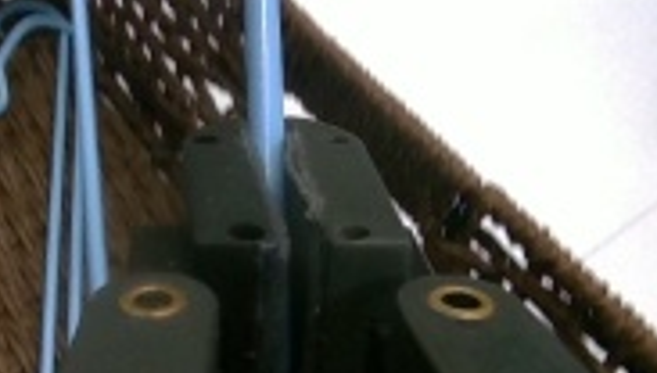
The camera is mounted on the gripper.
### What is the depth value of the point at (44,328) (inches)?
Approximately 10.7 in.

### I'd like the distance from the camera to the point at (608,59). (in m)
The point at (608,59) sits about 0.519 m away.

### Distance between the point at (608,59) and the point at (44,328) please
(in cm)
My estimate is 39.0 cm.

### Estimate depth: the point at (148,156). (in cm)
The point at (148,156) sits about 34.3 cm away.

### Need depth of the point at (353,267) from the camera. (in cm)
Estimated at 8.7 cm.

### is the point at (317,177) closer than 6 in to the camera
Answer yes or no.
Yes.

